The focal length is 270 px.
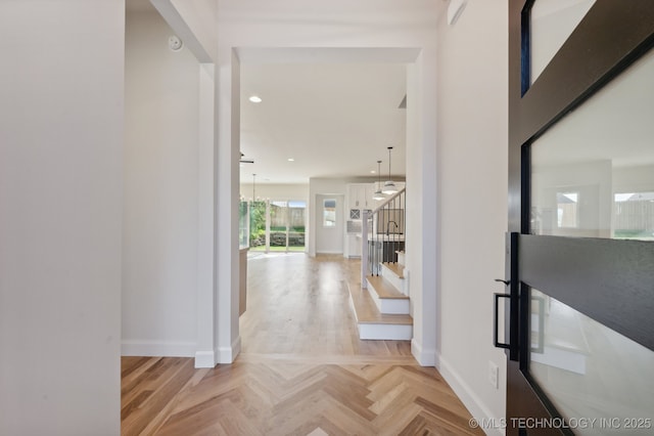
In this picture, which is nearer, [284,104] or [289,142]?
[284,104]

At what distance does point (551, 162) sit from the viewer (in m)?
0.81

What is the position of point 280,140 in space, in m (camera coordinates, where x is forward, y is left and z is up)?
(5.59, 0.95, 1.58)

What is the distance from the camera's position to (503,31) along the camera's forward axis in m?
1.32

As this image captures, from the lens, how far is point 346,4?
2.19 meters

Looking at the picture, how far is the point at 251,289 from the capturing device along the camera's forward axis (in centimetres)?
490

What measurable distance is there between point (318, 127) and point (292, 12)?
2622mm

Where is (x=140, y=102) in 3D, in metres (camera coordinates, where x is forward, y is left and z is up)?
(2.32, 1.58, 0.97)

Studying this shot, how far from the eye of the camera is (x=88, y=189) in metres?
1.01

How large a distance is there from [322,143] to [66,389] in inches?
210

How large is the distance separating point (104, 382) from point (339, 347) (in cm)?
184

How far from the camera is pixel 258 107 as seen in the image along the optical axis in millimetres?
4016

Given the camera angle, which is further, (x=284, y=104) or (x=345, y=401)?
(x=284, y=104)

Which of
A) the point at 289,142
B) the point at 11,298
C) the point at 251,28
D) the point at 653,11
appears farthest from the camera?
the point at 289,142

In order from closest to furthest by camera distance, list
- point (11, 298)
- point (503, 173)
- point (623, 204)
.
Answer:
point (623, 204), point (11, 298), point (503, 173)

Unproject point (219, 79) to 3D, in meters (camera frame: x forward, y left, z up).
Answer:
(2.18, 0.86, 1.11)

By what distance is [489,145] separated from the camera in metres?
1.44

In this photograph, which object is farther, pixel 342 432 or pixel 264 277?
pixel 264 277

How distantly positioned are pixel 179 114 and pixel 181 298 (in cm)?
155

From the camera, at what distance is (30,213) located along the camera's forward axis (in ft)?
2.75

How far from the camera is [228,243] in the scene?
219cm

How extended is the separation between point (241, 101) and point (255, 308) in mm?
2843

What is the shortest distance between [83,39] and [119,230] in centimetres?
72
